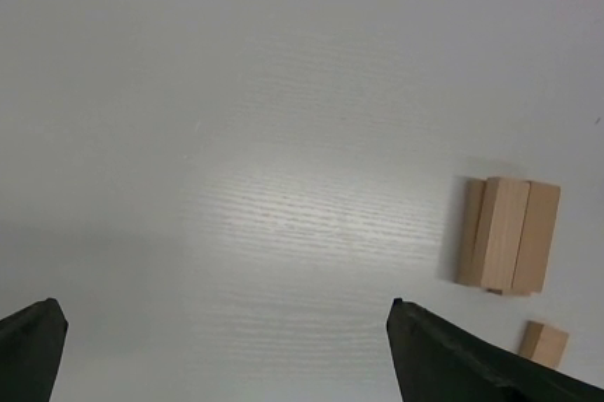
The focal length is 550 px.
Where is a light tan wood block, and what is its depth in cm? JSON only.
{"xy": [543, 346], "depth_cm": 39.8}
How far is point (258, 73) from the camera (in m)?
0.35
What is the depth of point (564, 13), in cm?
39.4
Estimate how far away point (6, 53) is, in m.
0.32
